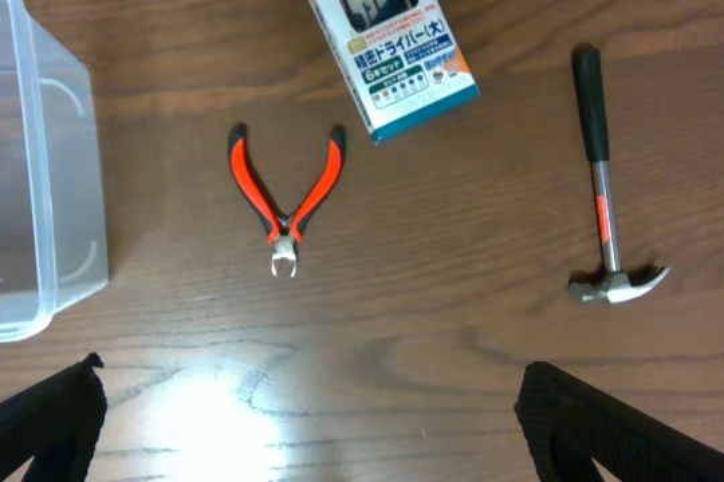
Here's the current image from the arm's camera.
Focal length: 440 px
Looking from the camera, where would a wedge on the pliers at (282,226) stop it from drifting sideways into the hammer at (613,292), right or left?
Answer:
right
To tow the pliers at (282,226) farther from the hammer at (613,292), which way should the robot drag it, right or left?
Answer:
left
